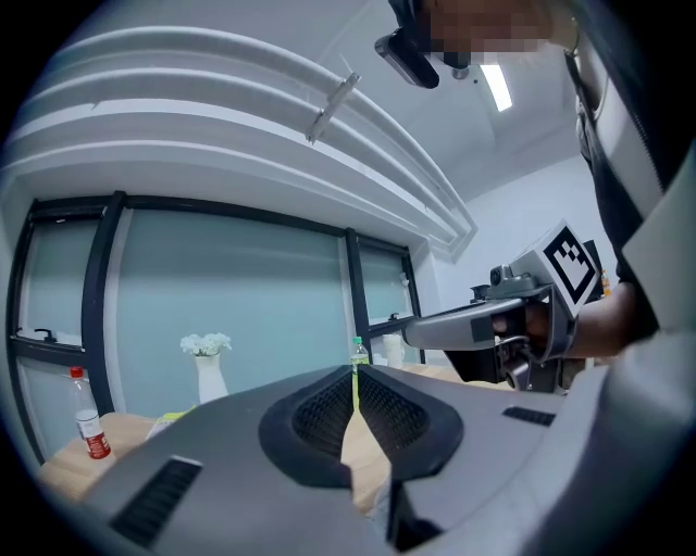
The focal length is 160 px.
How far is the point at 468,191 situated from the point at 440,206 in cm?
135.2

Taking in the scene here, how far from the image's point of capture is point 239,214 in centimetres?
90.7

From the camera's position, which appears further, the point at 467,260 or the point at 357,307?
the point at 467,260

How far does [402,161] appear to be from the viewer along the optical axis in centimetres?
182.4

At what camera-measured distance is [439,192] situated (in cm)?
240.0

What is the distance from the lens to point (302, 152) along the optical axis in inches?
32.58

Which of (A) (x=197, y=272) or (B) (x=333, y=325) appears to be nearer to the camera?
(A) (x=197, y=272)

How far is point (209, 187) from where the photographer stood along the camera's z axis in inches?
26.76

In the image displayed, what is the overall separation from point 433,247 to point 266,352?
1.981 meters

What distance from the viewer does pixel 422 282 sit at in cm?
180.2

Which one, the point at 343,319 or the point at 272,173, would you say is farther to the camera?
the point at 343,319

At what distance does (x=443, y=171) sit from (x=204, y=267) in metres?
3.423

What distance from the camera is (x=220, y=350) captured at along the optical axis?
0.396 meters

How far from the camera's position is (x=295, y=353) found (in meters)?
0.986

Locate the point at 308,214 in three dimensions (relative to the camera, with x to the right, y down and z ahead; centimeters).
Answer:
(-30.6, -48.7, 113.0)

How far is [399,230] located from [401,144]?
801 mm

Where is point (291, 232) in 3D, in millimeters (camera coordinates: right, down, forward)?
(-438, -362, 1168)

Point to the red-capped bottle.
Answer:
(90, 418)
